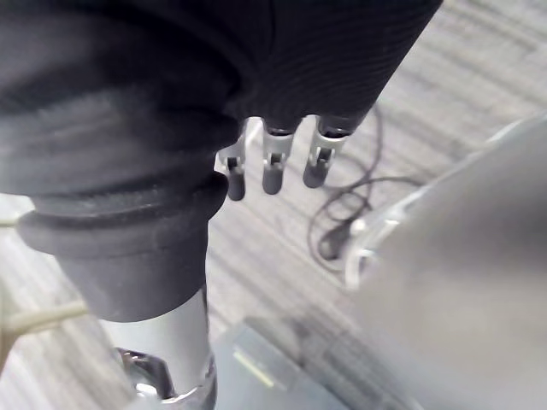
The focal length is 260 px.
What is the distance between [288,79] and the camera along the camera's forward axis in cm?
7.2

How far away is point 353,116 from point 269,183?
0.106 m

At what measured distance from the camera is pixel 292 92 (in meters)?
0.079

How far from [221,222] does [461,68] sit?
26.61 inches

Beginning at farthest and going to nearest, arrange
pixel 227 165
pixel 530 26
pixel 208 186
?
pixel 530 26
pixel 227 165
pixel 208 186

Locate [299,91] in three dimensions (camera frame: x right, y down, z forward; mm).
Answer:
(10, -38, 79)

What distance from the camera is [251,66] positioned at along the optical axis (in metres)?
0.061

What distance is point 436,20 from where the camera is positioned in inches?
22.51

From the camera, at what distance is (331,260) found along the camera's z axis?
2.139ft

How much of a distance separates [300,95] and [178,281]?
65 mm

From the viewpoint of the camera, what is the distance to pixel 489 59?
0.541 m

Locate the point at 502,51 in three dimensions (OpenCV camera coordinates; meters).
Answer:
(0.497, -0.348, 0.533)

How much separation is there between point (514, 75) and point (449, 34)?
161 millimetres

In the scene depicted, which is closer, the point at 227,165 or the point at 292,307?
the point at 227,165

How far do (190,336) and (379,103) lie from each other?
2.227 feet

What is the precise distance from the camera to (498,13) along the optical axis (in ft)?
1.750

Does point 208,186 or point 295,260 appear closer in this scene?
point 208,186

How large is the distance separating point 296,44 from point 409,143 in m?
0.633

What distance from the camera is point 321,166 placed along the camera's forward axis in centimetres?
17.5

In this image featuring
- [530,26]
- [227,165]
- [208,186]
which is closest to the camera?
[208,186]

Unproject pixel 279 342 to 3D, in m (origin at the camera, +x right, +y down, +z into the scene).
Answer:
(0.033, 0.293, 0.608)

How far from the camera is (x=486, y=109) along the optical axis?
0.542m
